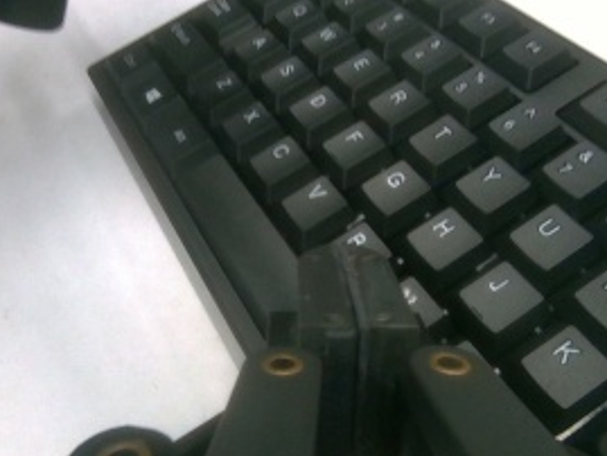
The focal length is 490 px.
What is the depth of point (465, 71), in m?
0.141
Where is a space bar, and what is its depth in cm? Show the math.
Position in the image: (247, 244)
Opposite edges: (214, 252), (267, 221)
Span in the image = √((267 - 214)² + (252 - 221)²) = 61 px
True span ≈ 1.6 cm
Depth = focal length × true span / span in the image = 490 × 1.6 / 61 = 12.9 cm
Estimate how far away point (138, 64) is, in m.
0.176
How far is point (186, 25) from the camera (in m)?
0.182
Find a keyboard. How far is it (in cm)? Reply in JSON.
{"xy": [373, 116], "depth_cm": 14.3}
